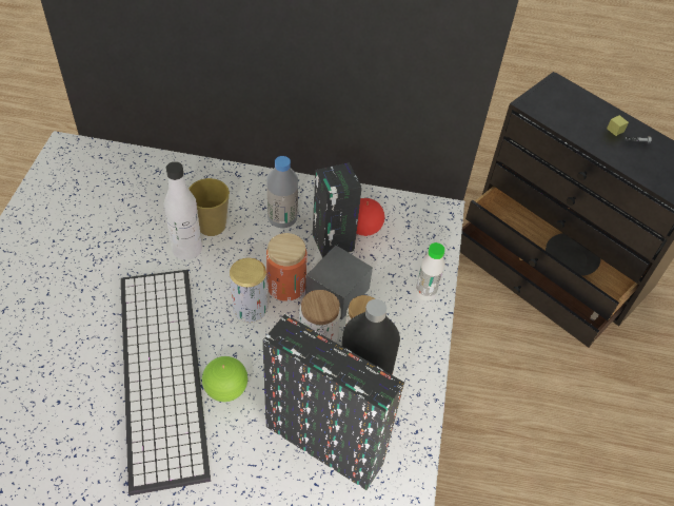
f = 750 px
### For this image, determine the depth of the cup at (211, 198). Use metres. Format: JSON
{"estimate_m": 1.55}

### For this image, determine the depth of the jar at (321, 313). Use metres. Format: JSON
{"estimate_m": 1.33}

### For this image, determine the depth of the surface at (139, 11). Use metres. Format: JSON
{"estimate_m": 1.56}

